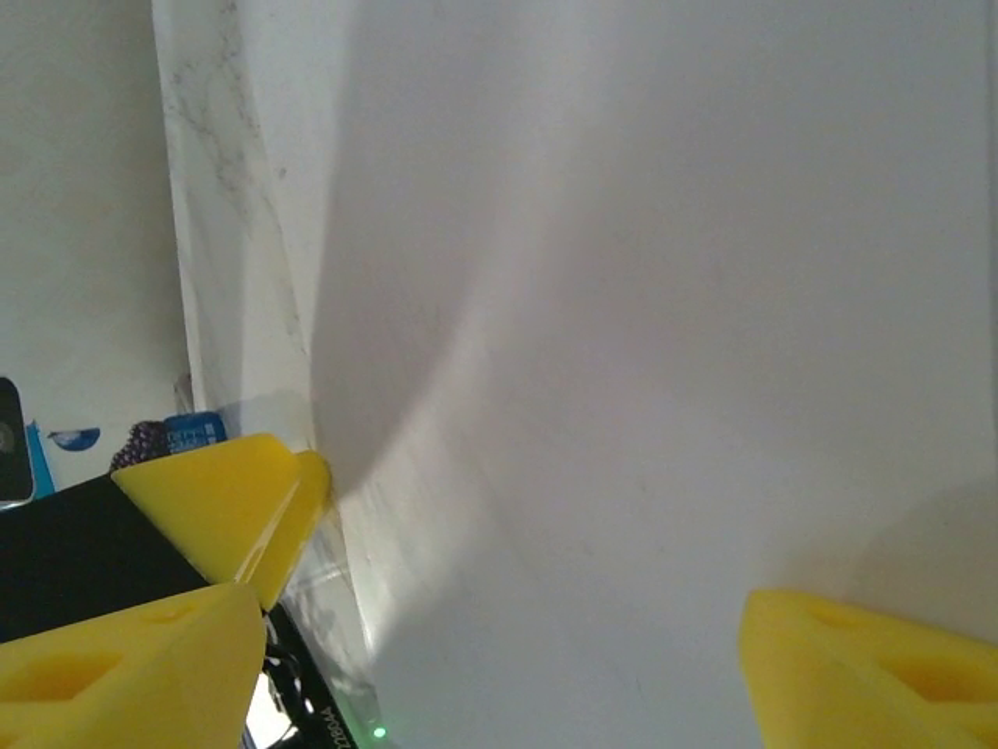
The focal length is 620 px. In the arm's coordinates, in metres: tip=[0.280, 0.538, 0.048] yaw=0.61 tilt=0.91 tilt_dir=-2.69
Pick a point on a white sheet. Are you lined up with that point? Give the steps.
White sheet: pixel (654, 312)
Spot straight below the gripper: (645, 542)
Gap right in the picture ≈ -0.001 m
Gap up in the picture ≈ 0.042 m
Picture right, in the arm's axes = (cos(yaw), sin(yaw)) = (cos(0.61), sin(0.61)) = (0.820, 0.573)
Picture up, in the arm's axes = (-sin(yaw), cos(yaw)) = (-0.573, 0.820)
Move = gap right · picture right + gap up · picture up = -0.001 · (0.820, 0.573) + 0.042 · (-0.573, 0.820) = (-0.025, 0.034) m
New position = tip + move = (0.280, 0.538) + (-0.025, 0.034) = (0.255, 0.572) m
Distance to move = √((-0.025)² + 0.034²) = 0.042 m
Lined up (within 0.02 m)? 0.042 ≥ 0.02, so no
